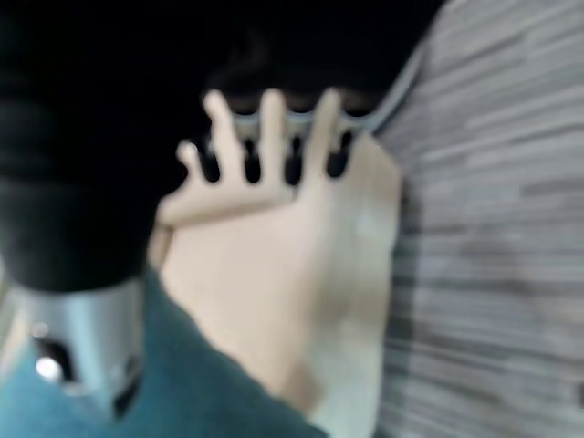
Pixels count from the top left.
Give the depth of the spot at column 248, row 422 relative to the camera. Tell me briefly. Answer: 133mm from the camera.
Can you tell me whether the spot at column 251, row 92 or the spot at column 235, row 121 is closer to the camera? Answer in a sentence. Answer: I'd say the spot at column 251, row 92.
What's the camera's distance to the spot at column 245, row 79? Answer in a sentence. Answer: It's about 71mm away.
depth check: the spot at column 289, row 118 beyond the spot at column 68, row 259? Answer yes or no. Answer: Yes
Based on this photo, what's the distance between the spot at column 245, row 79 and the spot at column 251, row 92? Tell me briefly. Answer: Somewhere around 7mm.
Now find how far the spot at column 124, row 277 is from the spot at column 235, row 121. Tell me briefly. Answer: Around 69mm, point to point.
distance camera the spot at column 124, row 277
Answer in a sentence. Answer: I'd say 66mm.
